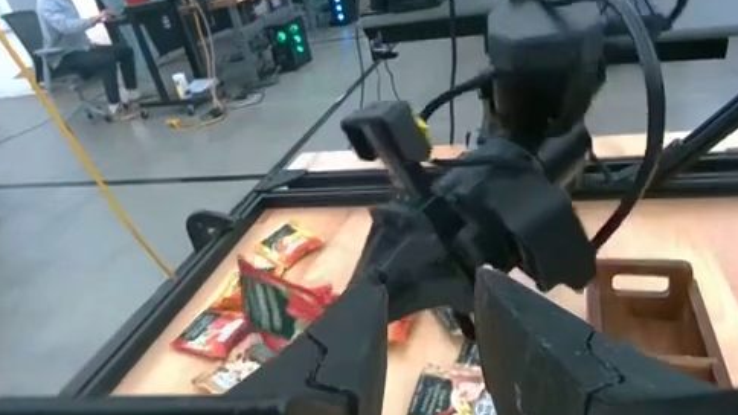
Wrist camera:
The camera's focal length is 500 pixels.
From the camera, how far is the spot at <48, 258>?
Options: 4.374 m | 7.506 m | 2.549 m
2.549 m
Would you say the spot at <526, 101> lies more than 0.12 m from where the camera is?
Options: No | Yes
Yes
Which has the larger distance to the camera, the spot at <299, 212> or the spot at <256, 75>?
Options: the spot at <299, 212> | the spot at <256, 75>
the spot at <256, 75>
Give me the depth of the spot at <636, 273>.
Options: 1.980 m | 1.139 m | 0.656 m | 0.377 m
0.377 m
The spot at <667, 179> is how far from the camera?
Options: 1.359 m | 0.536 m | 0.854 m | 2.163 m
0.536 m
